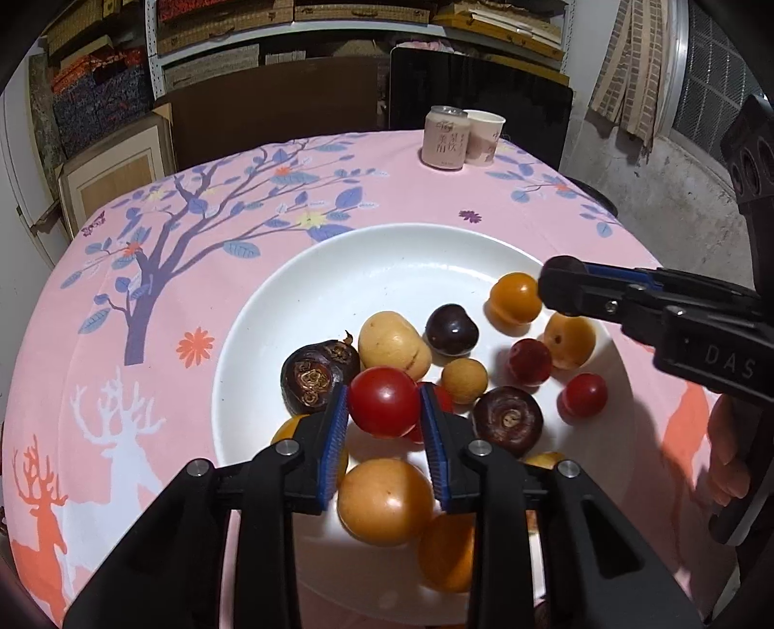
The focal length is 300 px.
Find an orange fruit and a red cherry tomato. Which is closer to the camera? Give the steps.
Orange fruit: at (515, 299), depth ≈ 18.5 cm
Red cherry tomato: at (384, 409), depth ≈ 10.6 cm
Compare the depths: 10.6 < 18.5
Answer: red cherry tomato
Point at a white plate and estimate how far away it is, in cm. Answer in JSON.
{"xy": [338, 270], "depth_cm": 21.0}
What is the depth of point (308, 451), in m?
0.078
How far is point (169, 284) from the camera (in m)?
0.224
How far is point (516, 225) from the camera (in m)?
0.309
